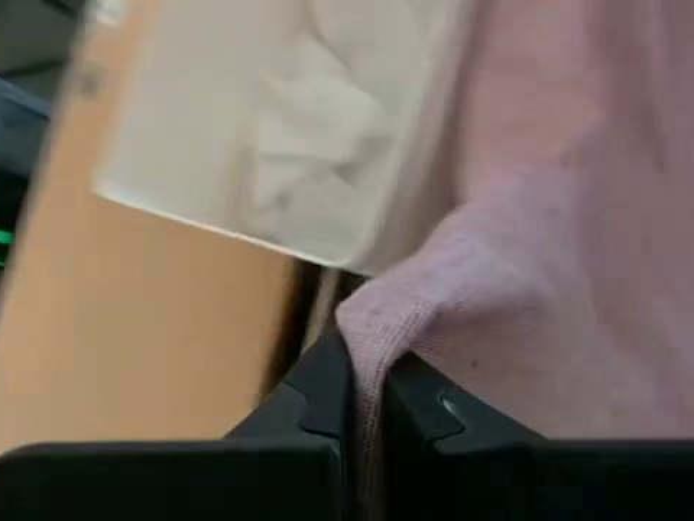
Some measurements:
Are the camera and the point at x=367, y=366 separated by more than 10 centimeters?
=> no
Depth difference? the point at x=399, y=359 vs. the point at x=243, y=455.
=> 5.1 centimeters behind.
Not the pixel distance, the real one: how far is the point at x=382, y=352 from the point at x=479, y=410?
=> approx 2.3 centimeters
